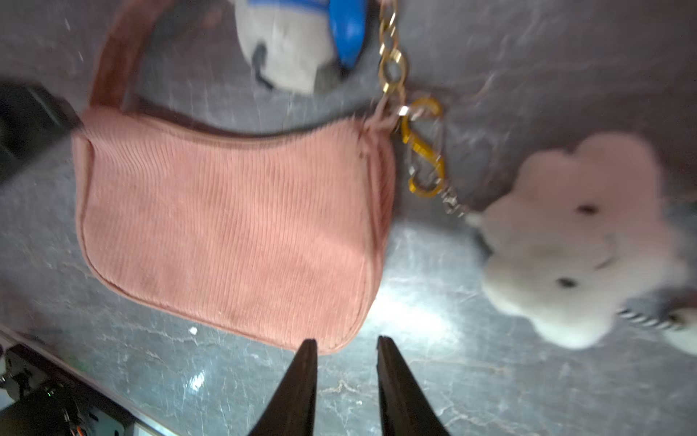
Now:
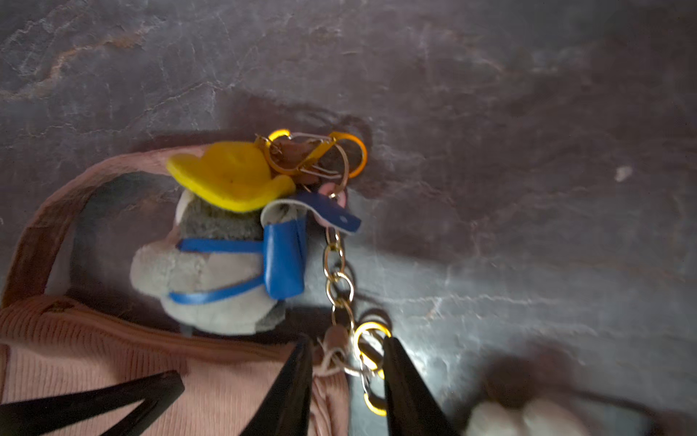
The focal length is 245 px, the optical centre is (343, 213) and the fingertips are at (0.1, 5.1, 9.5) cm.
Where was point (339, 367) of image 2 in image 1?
[393, 115]
